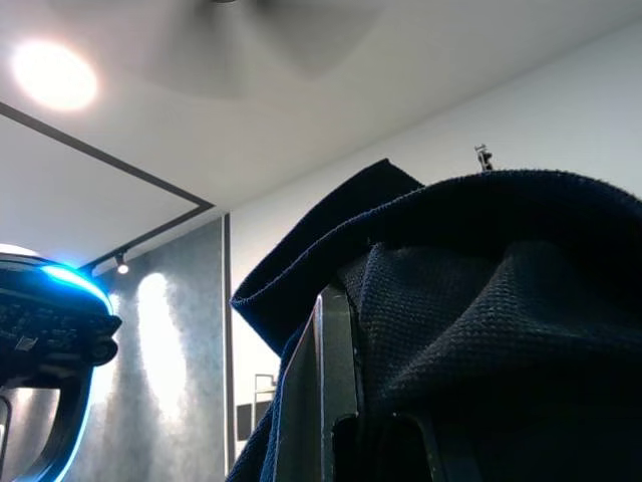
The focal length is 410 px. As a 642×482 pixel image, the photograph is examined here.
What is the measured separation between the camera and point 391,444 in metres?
0.063

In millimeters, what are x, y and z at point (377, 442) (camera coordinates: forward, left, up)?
(63, -9, -32)

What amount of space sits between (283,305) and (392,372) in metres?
0.057

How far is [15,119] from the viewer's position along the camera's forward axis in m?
1.106

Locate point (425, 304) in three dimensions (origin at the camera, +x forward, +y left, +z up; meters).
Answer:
(0.081, -0.021, -0.014)

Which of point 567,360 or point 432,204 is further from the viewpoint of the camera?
point 432,204

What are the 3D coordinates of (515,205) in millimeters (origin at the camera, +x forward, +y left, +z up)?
(82, -39, 6)

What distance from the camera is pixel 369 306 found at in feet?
0.267

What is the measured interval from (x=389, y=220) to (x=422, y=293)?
0.022m

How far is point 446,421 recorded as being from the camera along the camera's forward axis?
0.062 metres

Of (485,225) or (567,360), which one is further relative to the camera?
(485,225)

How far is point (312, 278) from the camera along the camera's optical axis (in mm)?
115

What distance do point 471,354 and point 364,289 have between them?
28 millimetres

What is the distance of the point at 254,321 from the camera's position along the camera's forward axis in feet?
0.412

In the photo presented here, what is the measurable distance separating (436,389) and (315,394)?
2.0cm

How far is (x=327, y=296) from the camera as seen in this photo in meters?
0.086

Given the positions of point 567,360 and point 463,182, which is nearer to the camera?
point 567,360

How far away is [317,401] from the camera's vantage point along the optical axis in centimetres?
6.8

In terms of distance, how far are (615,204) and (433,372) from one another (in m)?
0.044

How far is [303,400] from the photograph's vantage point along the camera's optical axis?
0.227 feet
